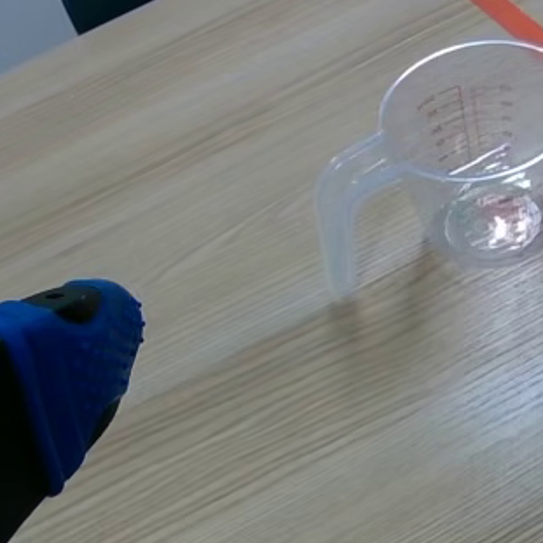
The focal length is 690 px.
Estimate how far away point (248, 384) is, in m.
0.355
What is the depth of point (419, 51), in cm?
48.2
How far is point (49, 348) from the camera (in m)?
0.086
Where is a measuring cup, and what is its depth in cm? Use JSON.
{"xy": [475, 137], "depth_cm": 37.4}
